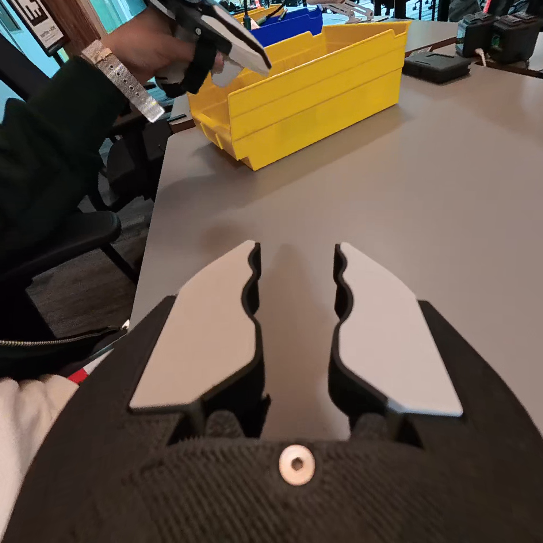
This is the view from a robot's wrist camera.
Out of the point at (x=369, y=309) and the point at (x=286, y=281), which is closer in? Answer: I'd say the point at (x=369, y=309).
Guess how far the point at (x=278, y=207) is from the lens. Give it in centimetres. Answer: I'd say 33.4 cm.
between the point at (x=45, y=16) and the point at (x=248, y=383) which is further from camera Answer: The point at (x=45, y=16) is further away.
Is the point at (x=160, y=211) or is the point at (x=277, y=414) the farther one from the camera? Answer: The point at (x=160, y=211), it's more distant.
